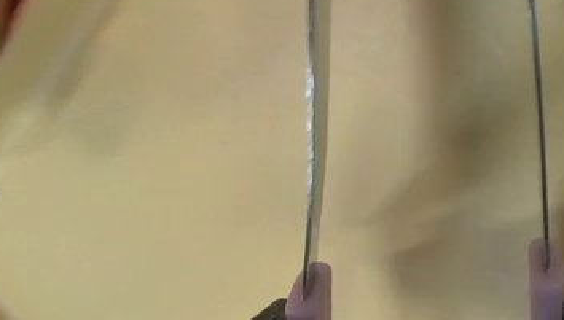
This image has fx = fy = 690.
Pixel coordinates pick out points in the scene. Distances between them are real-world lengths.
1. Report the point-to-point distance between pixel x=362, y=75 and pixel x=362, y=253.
roughly 44mm
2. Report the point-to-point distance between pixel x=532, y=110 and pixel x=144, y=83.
roughly 94mm
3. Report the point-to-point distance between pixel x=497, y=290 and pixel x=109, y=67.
roughly 106mm
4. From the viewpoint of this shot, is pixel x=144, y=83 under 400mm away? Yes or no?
yes
